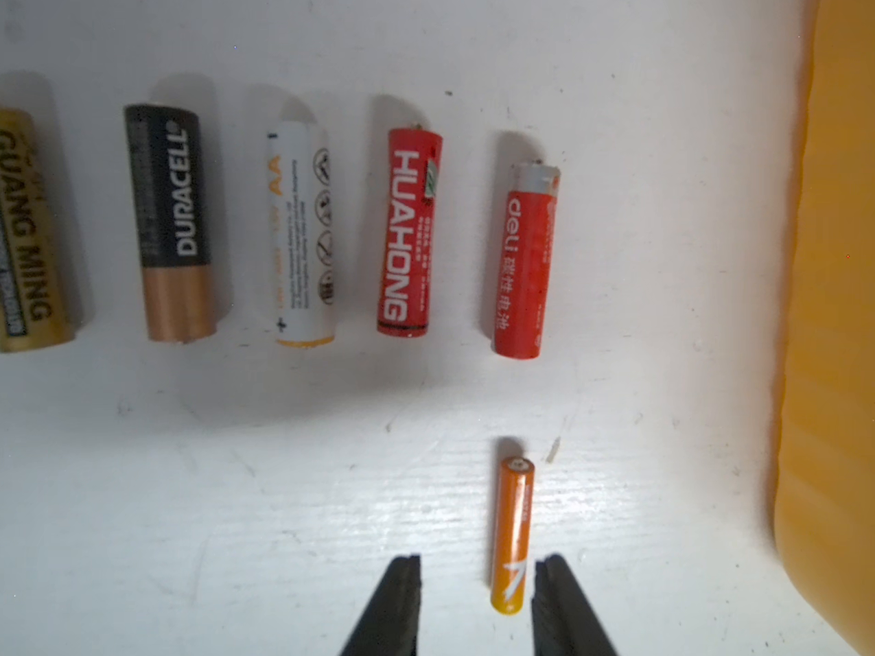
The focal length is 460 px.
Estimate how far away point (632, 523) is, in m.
0.152
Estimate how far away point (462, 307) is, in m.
0.129
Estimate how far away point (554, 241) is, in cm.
13.2
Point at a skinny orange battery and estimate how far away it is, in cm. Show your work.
Pixel: (510, 537)
Opposite edges: (506, 614), (518, 456)
Size in the image = √((518 − 506)² + (614 − 456)²) = 158 px
Actual size ≈ 4.4 cm
Distance from the camera = focal length × actual size ÷ size in the image = 460 × 4.4 ÷ 158 = 12.8 cm
